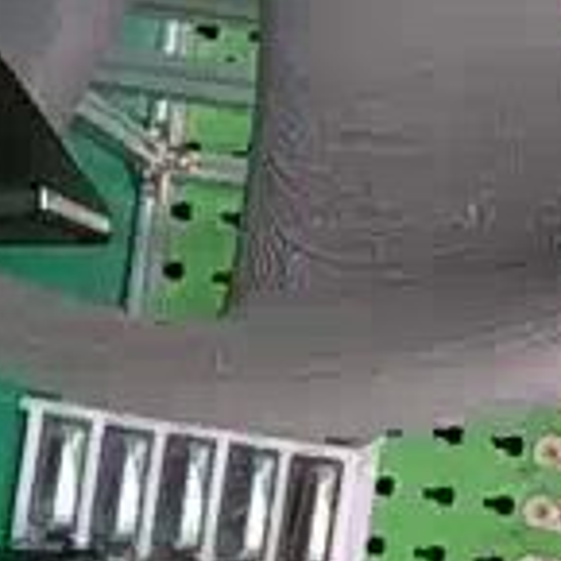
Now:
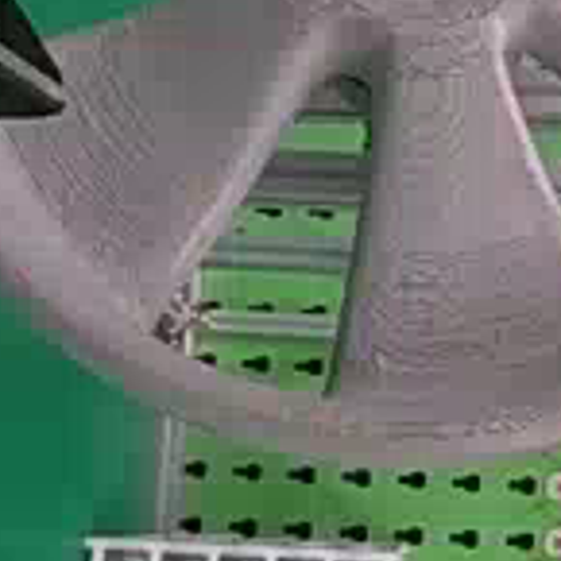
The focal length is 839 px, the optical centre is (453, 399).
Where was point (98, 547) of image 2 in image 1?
[36, 410]
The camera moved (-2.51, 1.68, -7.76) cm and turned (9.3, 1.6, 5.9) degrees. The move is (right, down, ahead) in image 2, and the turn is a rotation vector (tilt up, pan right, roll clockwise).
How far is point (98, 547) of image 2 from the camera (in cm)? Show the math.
In image 1: (36, 410)
Lens distortion: small
Corrected for the turn = (36, 410) rotated by (-9.3, -1.6, -5.9) degrees = (8, 595)
Parallax in x = 8 − 98 = -90 px
Pixels from centre = 8 − 453 = -445 px
Depth = (focal length × move right − pixels from centre × move ahead) / parallax = (839 × (-2.51) − (-445) × (-7.76)) / (-90) = (-2105.89 − 3453.2) / (-90) = -5559.09 / (-90) = 61.8 cm
